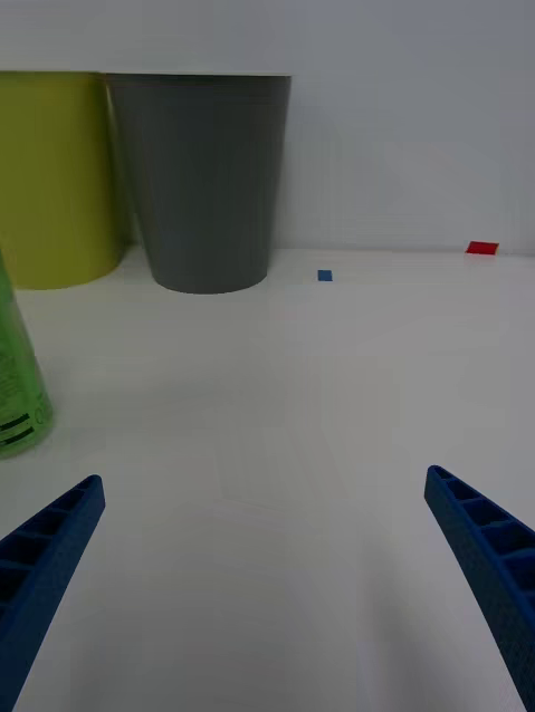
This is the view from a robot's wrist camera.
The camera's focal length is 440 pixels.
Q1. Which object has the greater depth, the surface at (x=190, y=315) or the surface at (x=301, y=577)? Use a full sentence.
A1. Between the surface at (x=190, y=315) and the surface at (x=301, y=577), the one lying at greater depth is the surface at (x=190, y=315).

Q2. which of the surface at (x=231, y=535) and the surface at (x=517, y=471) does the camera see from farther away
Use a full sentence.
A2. Checking the surface at (x=231, y=535) against the surface at (x=517, y=471), the farther from the camera turns out to be the surface at (x=517, y=471).

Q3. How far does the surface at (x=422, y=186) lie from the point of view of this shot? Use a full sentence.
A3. From the lens, the surface at (x=422, y=186) is about 0.624 metres away.

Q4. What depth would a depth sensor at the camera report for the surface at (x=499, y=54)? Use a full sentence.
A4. The picture puts the surface at (x=499, y=54) at a depth of 0.535 metres.

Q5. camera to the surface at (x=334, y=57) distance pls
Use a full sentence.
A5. The surface at (x=334, y=57) lies at roughly 0.542 metres from the camera.

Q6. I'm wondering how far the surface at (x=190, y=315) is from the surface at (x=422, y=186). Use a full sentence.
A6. The Euclidean distance from the surface at (x=422, y=186) to the surface at (x=190, y=315) measures 0.389 metres.

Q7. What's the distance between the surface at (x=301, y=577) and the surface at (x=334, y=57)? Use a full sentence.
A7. The surface at (x=334, y=57) lies at a distance from the surface at (x=301, y=577) of about 0.583 metres.

